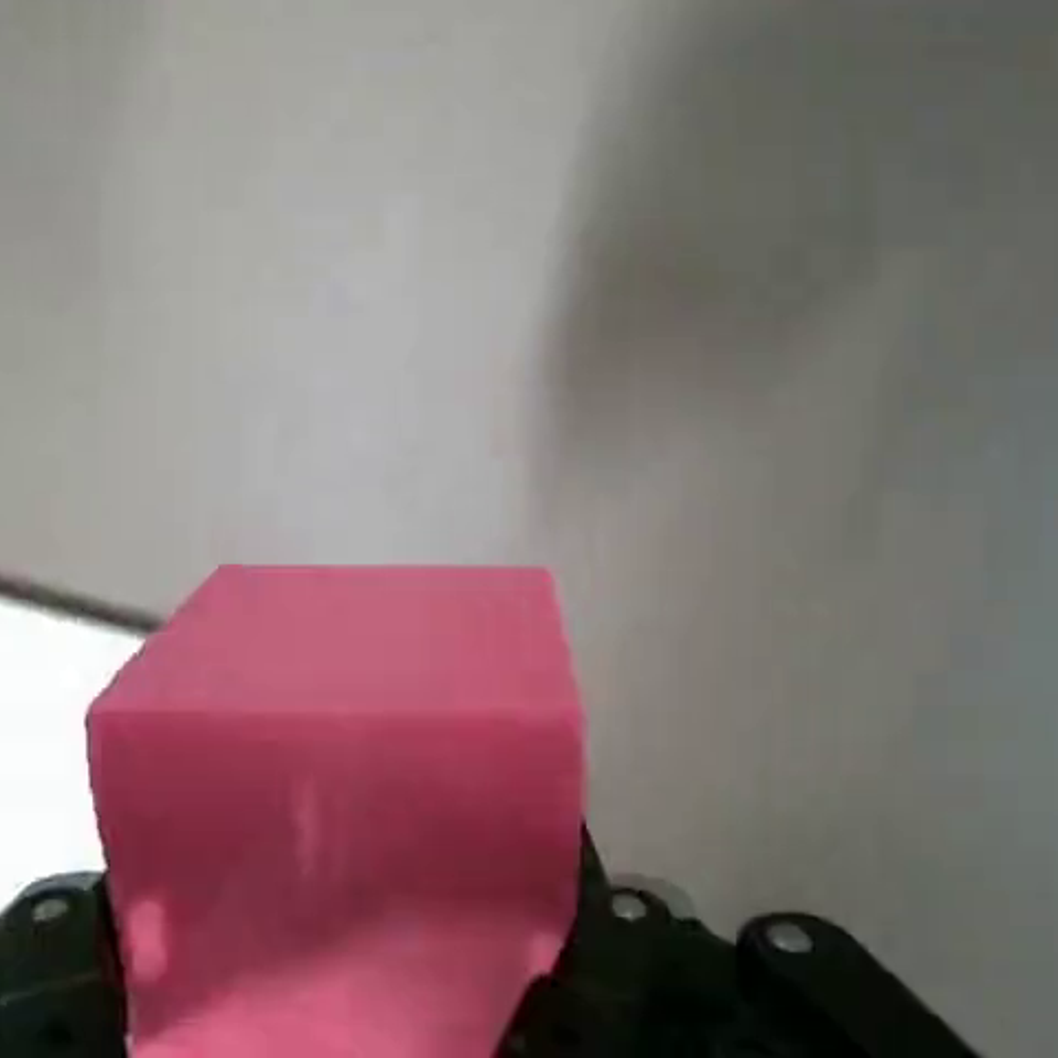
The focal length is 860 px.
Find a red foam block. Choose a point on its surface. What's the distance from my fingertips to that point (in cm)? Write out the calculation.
Where the fingertips would meet: pixel (377, 818), depth: about 15.6 cm
Red foam block: pixel (338, 781), depth: about 10.2 cm
Forward = object depth - fingertip depth = 10.2 - 15.6 = -5.4 cm
Right of the fingertips: about -0.2 cm
Down from the fingertips: about -2.2 cm
Straight-line distance = sqrt(forward^2 + right^2 + down^2) = sqrt((-5.4)^2 + (-0.2)^2 + (-2.2)^2) = 5.8 cm
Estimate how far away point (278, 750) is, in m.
0.101
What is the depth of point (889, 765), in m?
0.318
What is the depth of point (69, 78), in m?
0.278
